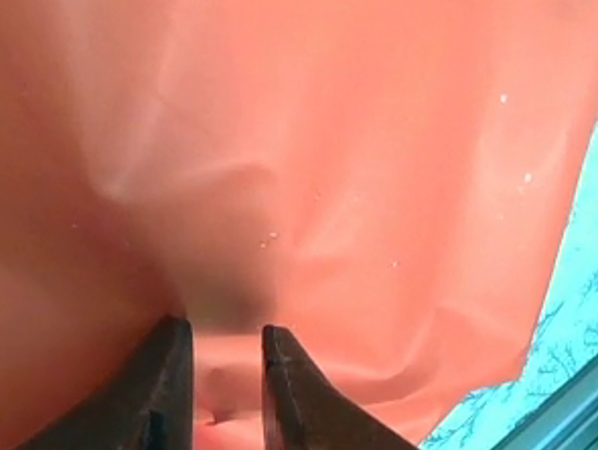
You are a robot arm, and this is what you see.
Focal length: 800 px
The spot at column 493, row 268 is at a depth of 21.3 cm.
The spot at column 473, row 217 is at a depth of 19.7 cm.
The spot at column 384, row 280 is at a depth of 17.7 cm.
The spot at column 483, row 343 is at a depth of 22.6 cm.
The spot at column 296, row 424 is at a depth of 9.3 cm.
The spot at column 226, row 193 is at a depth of 13.3 cm.
